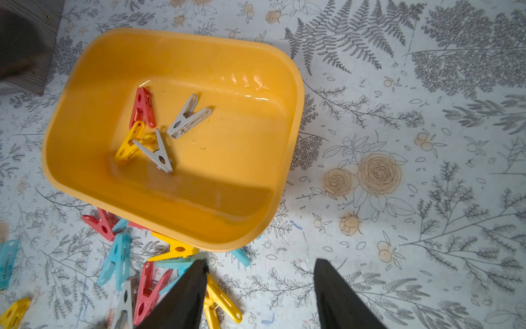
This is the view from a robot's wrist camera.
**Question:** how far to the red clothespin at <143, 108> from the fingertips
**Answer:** approx. 9.3 in

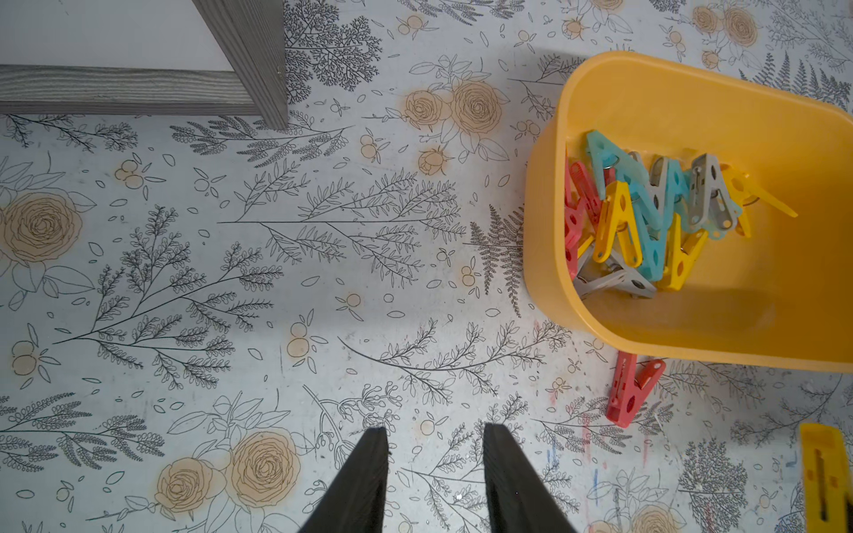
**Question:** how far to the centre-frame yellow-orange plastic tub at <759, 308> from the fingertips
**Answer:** approx. 11.9 in

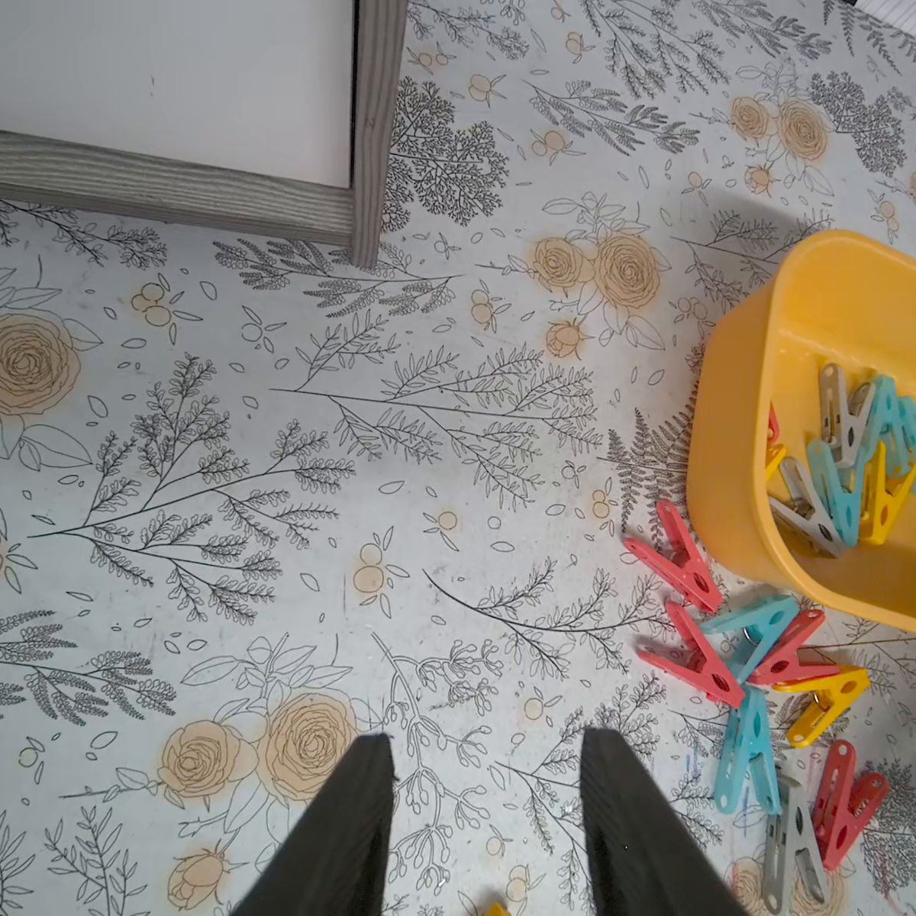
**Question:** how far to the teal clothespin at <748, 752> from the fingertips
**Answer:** approx. 8.5 in

